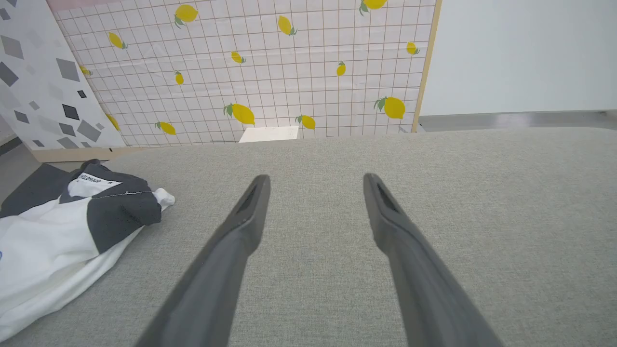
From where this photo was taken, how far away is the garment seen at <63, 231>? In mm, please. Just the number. 219
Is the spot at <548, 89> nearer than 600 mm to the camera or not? no
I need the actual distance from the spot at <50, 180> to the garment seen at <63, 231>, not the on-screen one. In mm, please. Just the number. 165
